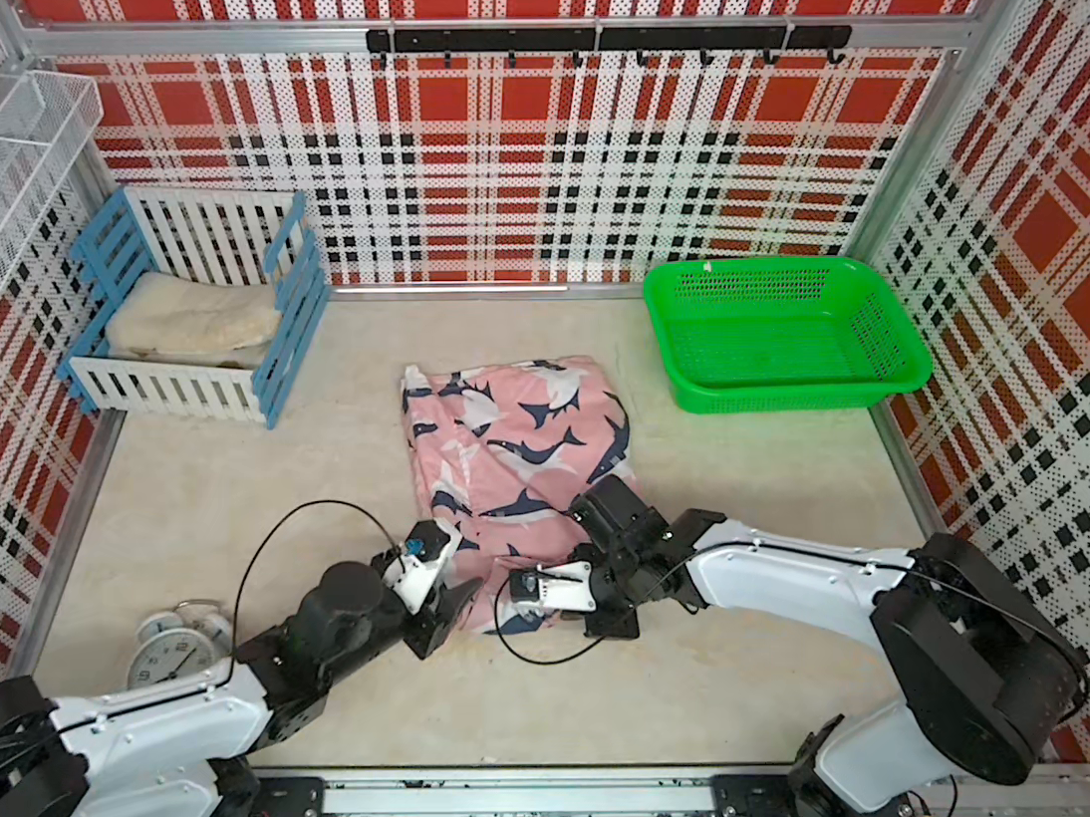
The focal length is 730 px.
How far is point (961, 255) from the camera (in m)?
0.978
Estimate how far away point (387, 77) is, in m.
0.984
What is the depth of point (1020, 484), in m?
0.876
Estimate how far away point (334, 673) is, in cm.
66.9
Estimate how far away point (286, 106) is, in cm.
101.7
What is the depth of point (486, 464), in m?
0.997
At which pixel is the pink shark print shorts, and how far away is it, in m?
(502, 455), 1.032 m
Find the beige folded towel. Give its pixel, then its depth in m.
(158, 315), 1.140 m
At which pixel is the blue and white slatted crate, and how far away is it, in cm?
(195, 299), 117.5 cm
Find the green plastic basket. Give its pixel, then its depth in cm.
(756, 336), 118.3 cm
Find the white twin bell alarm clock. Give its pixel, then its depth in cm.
(180, 643), 83.2 cm
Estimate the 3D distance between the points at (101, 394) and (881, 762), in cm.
102.5
